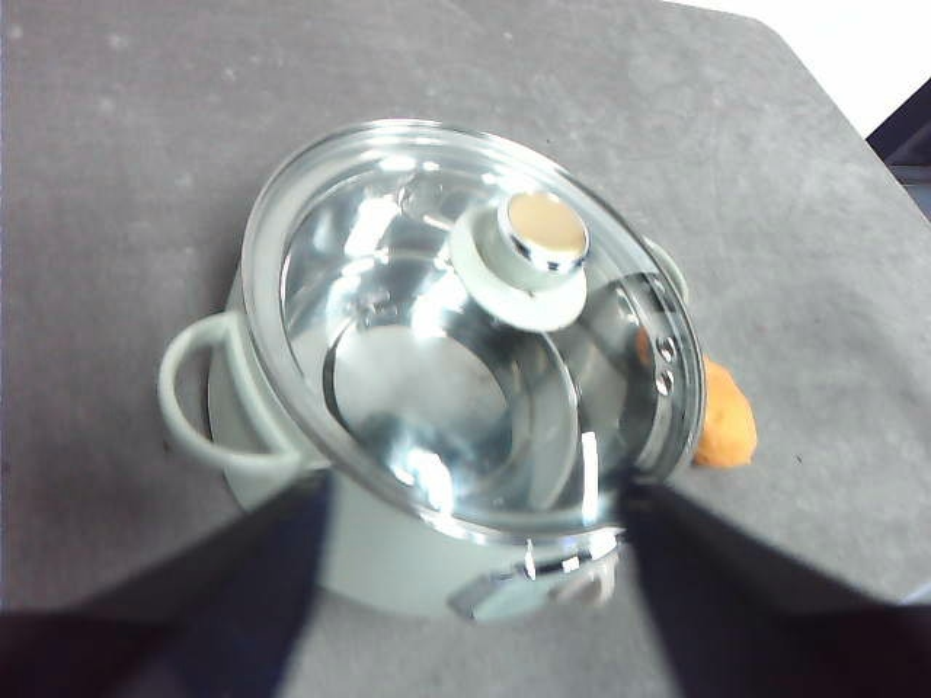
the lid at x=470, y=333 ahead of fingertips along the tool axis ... 32.0 centimeters.
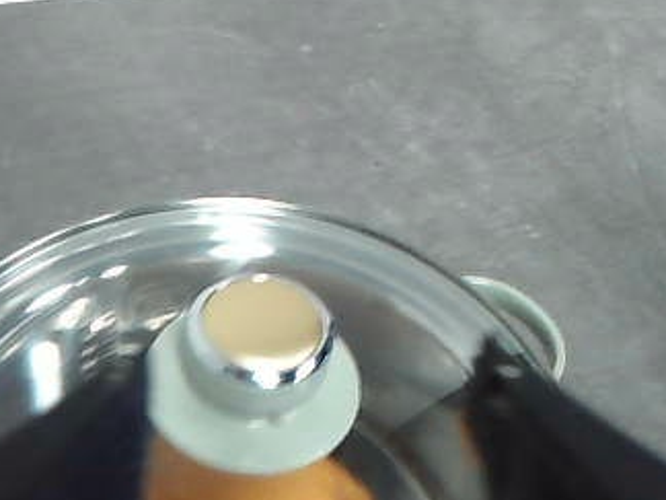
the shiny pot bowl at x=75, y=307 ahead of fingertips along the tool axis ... 22.2 centimeters.
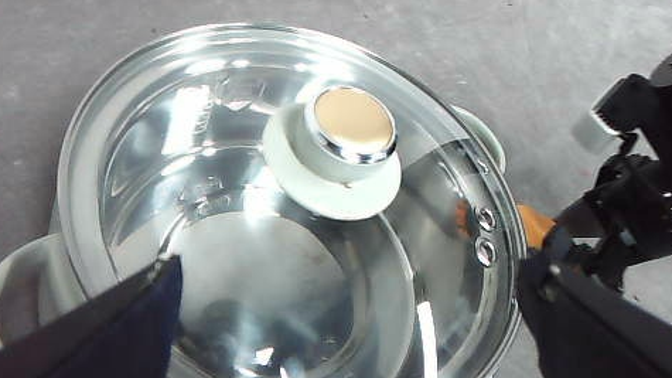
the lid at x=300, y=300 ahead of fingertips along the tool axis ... 24.3 centimeters.
